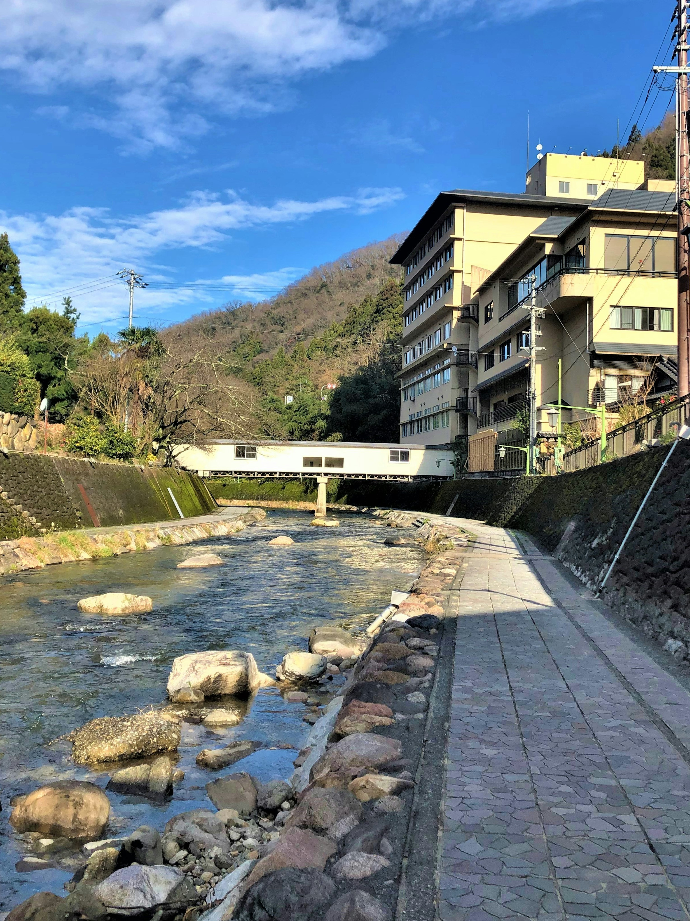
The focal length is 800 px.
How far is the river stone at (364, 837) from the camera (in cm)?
393.8
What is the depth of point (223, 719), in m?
8.328
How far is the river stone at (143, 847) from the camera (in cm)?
502.7
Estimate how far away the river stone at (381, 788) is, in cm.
458.2
